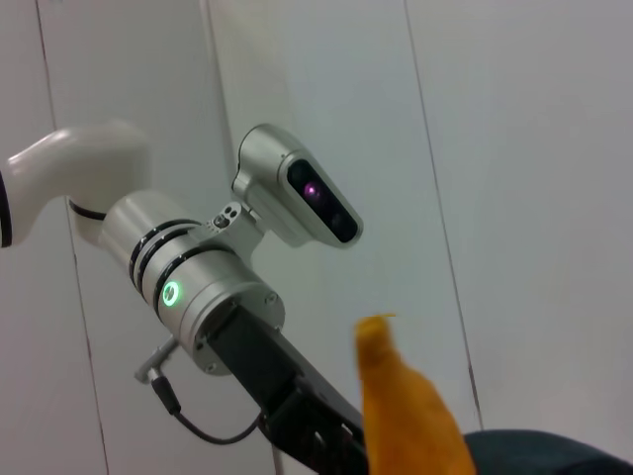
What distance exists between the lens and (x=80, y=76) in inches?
46.90

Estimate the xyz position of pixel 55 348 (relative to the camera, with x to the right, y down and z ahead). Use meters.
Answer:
(-0.487, 0.200, 1.102)

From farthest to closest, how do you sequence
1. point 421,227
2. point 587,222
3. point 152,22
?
point 152,22
point 421,227
point 587,222

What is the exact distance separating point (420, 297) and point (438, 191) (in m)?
0.133

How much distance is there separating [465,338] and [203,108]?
787 millimetres

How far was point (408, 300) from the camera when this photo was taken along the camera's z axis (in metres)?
0.717

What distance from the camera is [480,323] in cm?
60.9

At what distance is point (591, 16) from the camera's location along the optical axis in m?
0.445

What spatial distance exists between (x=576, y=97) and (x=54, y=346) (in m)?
0.982

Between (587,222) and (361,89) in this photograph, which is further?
(361,89)

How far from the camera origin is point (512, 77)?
1.715 feet

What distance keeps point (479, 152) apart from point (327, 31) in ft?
1.057

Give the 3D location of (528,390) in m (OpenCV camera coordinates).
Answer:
(0.192, 0.141, 0.563)

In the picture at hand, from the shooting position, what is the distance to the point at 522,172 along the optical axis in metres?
0.528

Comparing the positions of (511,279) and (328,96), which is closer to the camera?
(511,279)

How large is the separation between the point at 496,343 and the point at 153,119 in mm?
859

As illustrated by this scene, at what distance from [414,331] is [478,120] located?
27.0 cm

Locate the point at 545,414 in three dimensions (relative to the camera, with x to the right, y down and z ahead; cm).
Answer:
(20.2, 15.9, 55.0)

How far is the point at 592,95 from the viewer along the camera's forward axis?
0.454 metres

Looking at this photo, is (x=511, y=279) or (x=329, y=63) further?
(x=329, y=63)

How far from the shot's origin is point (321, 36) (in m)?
0.807

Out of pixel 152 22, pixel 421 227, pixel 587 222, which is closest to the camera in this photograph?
pixel 587 222

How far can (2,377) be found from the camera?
3.570 feet
